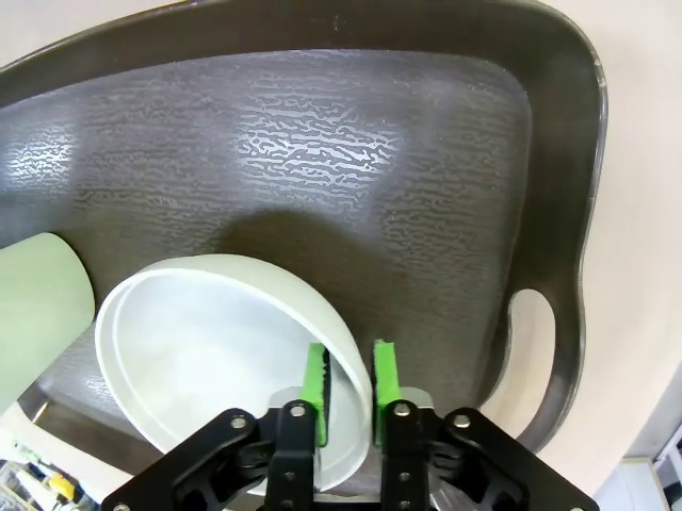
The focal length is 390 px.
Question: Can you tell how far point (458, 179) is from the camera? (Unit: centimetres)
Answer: 13.9 centimetres or so.

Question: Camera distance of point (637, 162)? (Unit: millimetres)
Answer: That's 124 millimetres.

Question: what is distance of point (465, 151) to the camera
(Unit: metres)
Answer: Around 0.135 metres.

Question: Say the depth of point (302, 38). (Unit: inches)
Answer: About 4.8 inches from the camera.

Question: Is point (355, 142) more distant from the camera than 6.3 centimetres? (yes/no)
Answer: yes

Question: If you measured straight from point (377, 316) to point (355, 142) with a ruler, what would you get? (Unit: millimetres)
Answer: About 75 millimetres apart.

